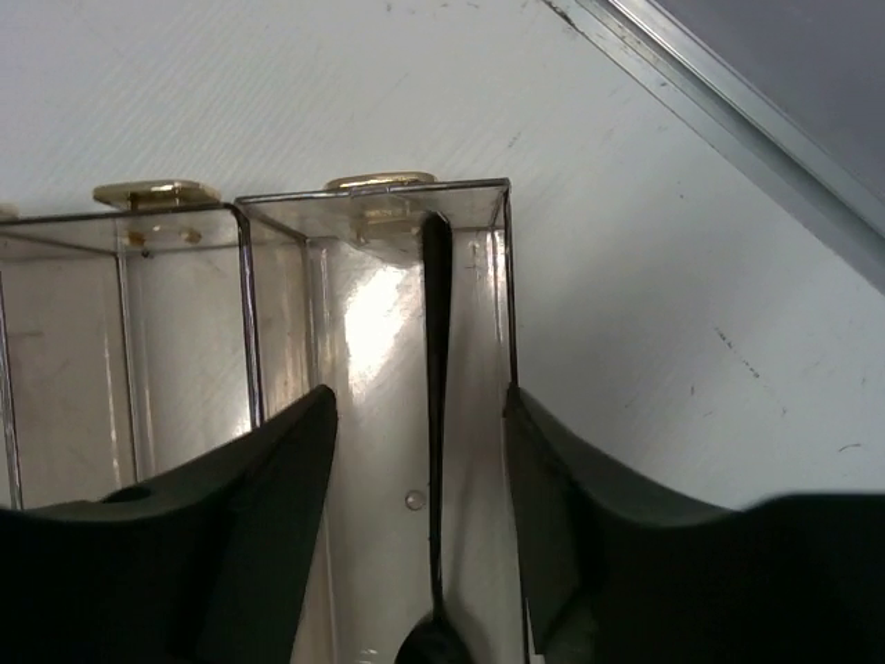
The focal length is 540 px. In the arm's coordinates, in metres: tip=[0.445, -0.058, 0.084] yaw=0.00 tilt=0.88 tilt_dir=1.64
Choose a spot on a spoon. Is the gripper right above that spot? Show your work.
Spoon: at (439, 401)
Spot straight below the gripper: (441, 379)
Offset right in the picture ≈ -0.001 m
Offset up in the picture ≈ -0.009 m
Picture right, in the arm's axes = (cos(yaw), sin(yaw)) = (cos(0.00), sin(0.00)) = (1.000, 0.000)
Picture up, in the arm's axes = (-sin(yaw), cos(yaw)) = (0.000, 1.000)
Move = offset right * picture right + offset up * picture up = -0.001 * (1.000, 0.000) + (-0.009) * (0.000, 1.000) = (-0.001, -0.009) m
Target = tip + move = (0.445, -0.058) + (-0.001, -0.009) = (0.444, -0.067) m
Distance to move = sqrt((-0.001)^2 + (-0.009)^2) = 0.009 m
Lined up (within 0.02 m)? 0.009 < 0.02, so yes
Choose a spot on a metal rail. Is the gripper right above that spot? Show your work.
Metal rail: at (719, 112)
Spot straight below the gripper: (441, 379)
Offset right in the picture ≈ 0.110 m
Offset up in the picture ≈ 0.107 m
Picture right, in the arm's axes = (cos(yaw), sin(yaw)) = (cos(0.00), sin(0.00)) = (1.000, 0.000)
Picture up, in the arm's axes = (-sin(yaw), cos(yaw)) = (0.000, 1.000)
Move = offset right * picture right + offset up * picture up = 0.110 * (1.000, 0.000) + 0.107 * (0.000, 1.000) = (0.110, 0.107) m
Target = tip + move = (0.445, -0.058) + (0.110, 0.107) = (0.555, 0.049) m
Distance to move = sqrt(0.110^2 + 0.107^2) = 0.153 m
Lined up (within 0.02 m)? 0.153 >= 0.02, so no
